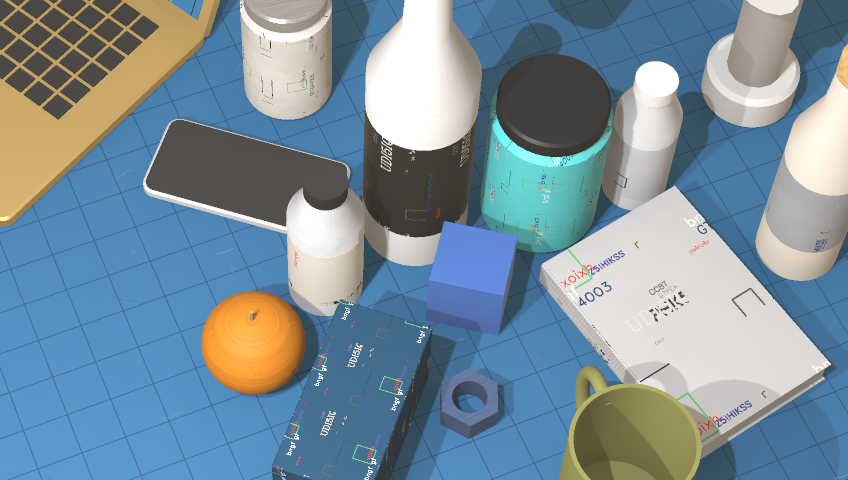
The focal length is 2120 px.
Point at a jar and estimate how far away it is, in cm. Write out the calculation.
Pixel: (546, 151)
Edges: (486, 146), (605, 159)
Size in the image = sqrt((605 - 486)^2 + (159 - 146)^2) = 120 px
Physical size: about 8.3 cm
Depth = focal length * physical size / size in the image = 2120 * 8.3 / 120 = 146.6 cm
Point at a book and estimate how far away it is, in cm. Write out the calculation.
Pixel: (684, 318)
Edges: (600, 229), (765, 417)
Size in the image = sqrt((765 - 600)^2 + (417 - 229)^2) = 250 px
Physical size: about 17.8 cm
Depth = focal length * physical size / size in the image = 2120 * 17.8 / 250 = 150.9 cm
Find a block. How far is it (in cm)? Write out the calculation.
Pixel: (471, 278)
Edges: (460, 327), (480, 229)
Size in the image = sqrt((480 - 460)^2 + (327 - 229)^2) = 100 px
Physical size: about 7.3 cm
Depth = focal length * physical size / size in the image = 2120 * 7.3 / 100 = 154.8 cm
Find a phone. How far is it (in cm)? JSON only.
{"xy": [228, 173], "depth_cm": 155.0}
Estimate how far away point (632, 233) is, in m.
1.520
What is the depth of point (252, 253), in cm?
152.6
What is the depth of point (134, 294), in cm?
150.4
